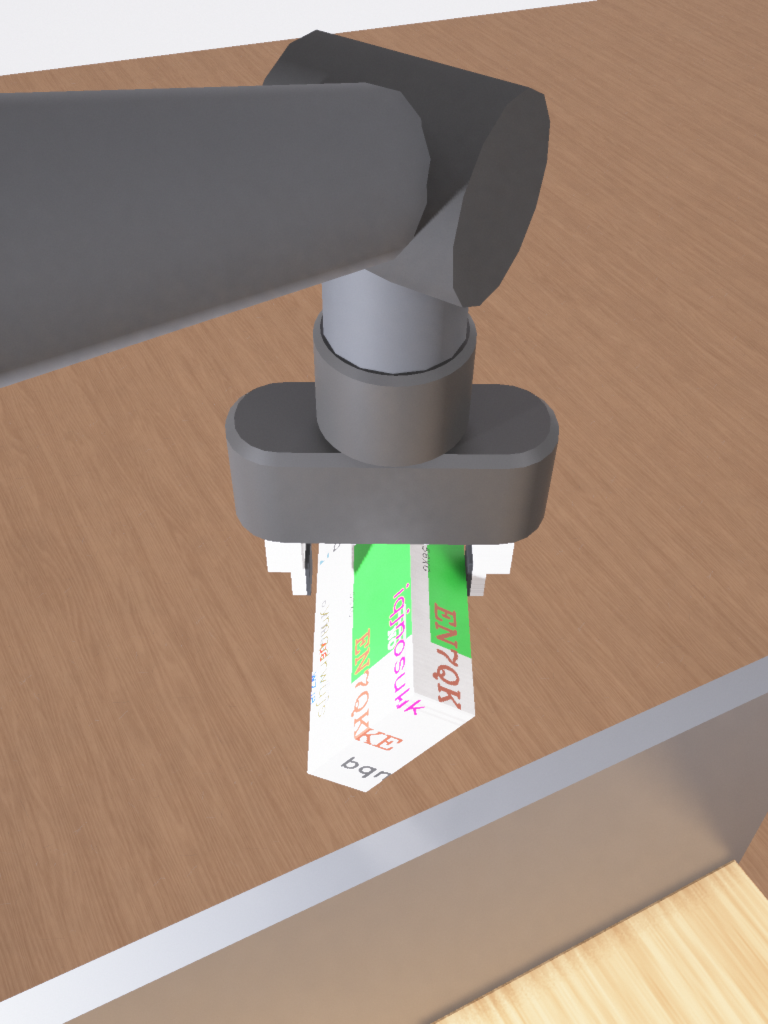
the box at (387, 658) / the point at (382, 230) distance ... 0.243 meters.
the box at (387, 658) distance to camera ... 0.513 meters.
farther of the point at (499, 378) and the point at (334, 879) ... The point at (499, 378).
